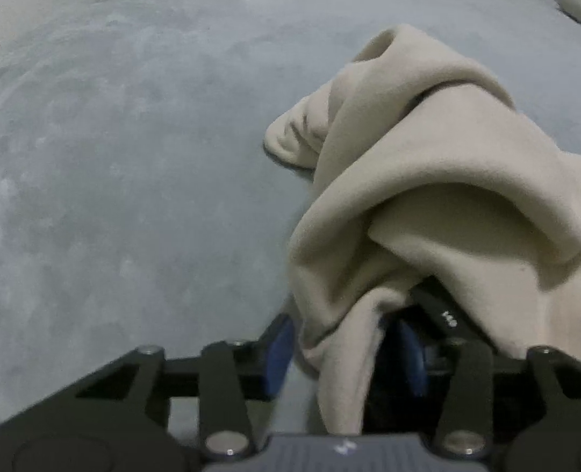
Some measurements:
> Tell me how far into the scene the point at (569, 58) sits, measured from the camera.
560 millimetres
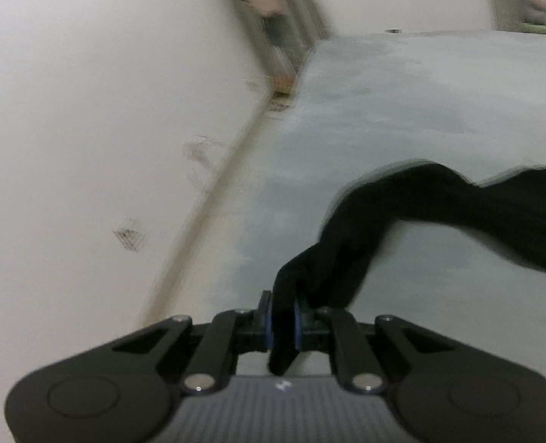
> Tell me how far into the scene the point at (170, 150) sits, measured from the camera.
1048 millimetres
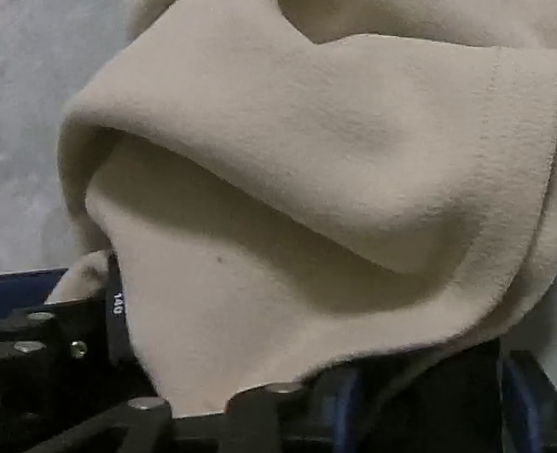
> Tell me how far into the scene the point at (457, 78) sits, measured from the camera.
136 millimetres
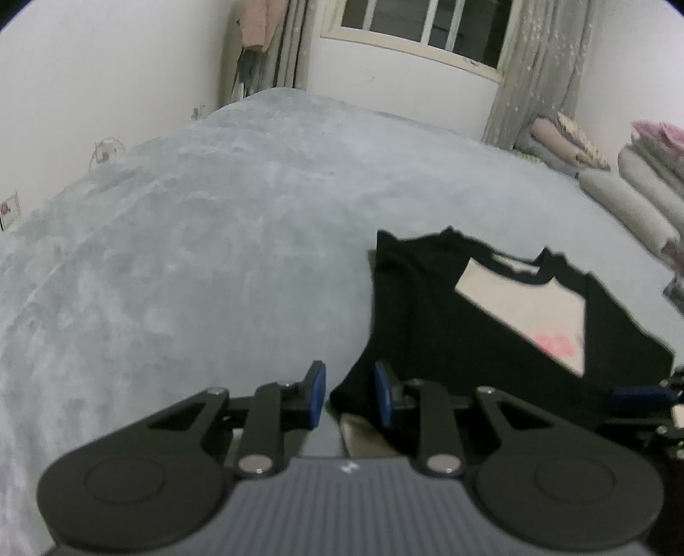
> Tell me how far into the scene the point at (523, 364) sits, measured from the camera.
188 millimetres
